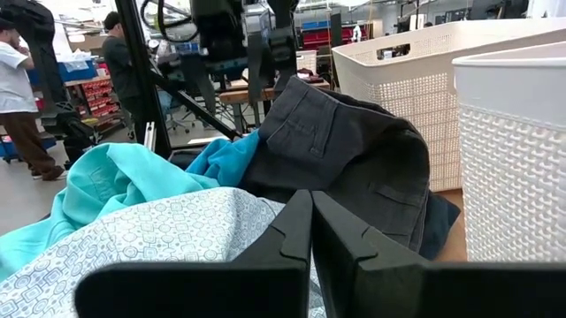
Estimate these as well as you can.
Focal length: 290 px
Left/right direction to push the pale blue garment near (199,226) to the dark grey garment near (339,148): right.
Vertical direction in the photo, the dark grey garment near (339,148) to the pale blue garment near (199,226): down.
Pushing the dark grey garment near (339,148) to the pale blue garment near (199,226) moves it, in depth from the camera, closer
